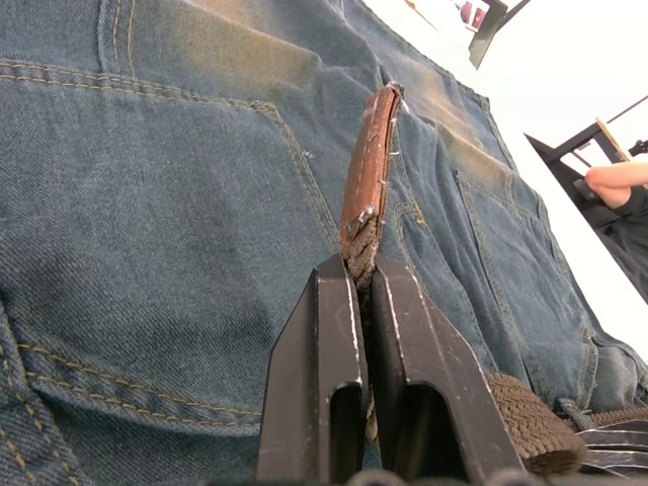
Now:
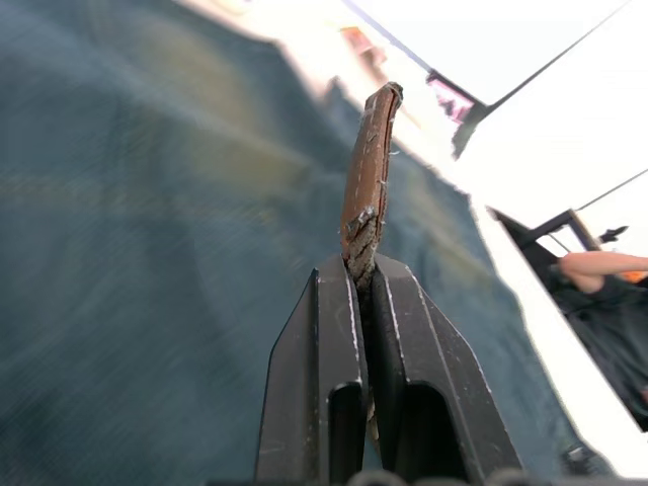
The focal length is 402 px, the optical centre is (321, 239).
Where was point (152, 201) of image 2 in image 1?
[145, 87]
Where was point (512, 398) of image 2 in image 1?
[536, 292]
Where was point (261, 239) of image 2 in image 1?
[266, 129]
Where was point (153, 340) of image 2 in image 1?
[159, 218]
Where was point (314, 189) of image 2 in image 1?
[319, 82]
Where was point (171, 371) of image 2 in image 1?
[181, 247]
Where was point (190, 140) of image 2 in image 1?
[180, 27]
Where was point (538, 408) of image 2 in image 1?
[561, 303]
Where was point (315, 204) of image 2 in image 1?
[321, 97]
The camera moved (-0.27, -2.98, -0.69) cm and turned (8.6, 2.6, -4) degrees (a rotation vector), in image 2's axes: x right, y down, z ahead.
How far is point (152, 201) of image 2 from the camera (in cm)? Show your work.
Match in image 1: (145, 87)
Lens distortion: small
Without the rotation = (145, 87) rotated by (-8.6, -2.6, 4) degrees = (140, 138)
Parallax in y = 138 - 201 = -63 px
Pixels from centre = 138 - 239 = -101 px
Depth = (focal length * move down - pixels from centre * move ahead) / parallax = (402 * (-2.98) - (-101) * (-0.69)) / (-63) = (-1197.96 - 69.69) / (-63) = -1267.65 / (-63) = 20.1 cm
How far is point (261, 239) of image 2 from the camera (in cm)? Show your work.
Match in image 1: (266, 129)
Lens distortion: small
Without the rotation = (266, 129) rotated by (-8.6, -2.6, 4) degrees = (255, 187)
Parallax in y = 187 - 239 = -52 px
Pixels from centre = 187 - 239 = -52 px
Depth = (focal length * move down - pixels from centre * move ahead) / parallax = (402 * (-2.98) - (-52) * (-0.69)) / (-52) = (-1197.96 - 35.88) / (-52) = -1233.84 / (-52) = 23.7 cm
